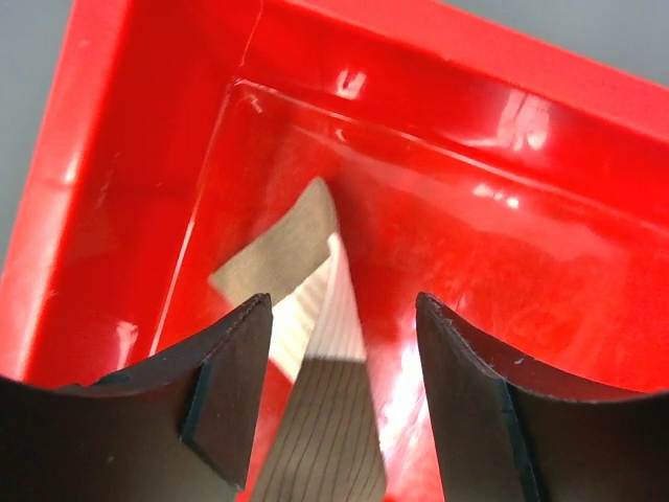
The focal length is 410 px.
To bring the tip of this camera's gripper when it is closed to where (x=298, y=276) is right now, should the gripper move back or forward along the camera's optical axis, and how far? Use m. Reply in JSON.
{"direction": "forward", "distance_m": 0.025}

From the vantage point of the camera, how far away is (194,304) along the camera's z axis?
183 millimetres

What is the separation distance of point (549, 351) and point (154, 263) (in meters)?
0.177

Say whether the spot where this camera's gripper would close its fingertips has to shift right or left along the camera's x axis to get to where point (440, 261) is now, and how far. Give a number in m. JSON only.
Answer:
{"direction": "right", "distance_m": 0.044}

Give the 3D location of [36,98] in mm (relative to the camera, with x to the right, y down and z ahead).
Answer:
(-133, -67, 177)

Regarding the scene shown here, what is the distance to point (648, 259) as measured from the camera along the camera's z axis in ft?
0.596

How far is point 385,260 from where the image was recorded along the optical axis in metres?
0.182

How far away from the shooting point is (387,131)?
0.174 meters

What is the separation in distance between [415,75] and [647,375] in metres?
0.177

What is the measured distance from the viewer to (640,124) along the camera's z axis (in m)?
0.104

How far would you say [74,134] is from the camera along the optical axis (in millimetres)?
104

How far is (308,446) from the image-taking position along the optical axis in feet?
0.507

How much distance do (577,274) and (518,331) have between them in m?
0.036

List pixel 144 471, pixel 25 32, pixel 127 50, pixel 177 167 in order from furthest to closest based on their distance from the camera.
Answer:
pixel 25 32
pixel 177 167
pixel 127 50
pixel 144 471

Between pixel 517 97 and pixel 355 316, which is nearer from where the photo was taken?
pixel 517 97

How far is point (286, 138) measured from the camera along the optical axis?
17.5 centimetres

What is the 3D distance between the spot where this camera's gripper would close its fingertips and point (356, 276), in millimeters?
35

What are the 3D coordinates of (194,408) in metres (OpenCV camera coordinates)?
(-0.027, 0.029, 0.076)

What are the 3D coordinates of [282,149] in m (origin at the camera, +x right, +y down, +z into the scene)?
(-0.025, -0.044, 0.176)

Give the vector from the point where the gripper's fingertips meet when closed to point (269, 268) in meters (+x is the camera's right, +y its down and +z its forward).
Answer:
(-0.031, -0.012, 0.026)

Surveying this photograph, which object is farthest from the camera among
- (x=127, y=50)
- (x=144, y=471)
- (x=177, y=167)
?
(x=177, y=167)

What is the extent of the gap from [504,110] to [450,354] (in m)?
0.074

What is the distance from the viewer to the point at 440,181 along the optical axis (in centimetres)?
17.7

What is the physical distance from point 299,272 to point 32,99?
140 millimetres

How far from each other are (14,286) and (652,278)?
0.789ft

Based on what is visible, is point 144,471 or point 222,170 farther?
point 222,170
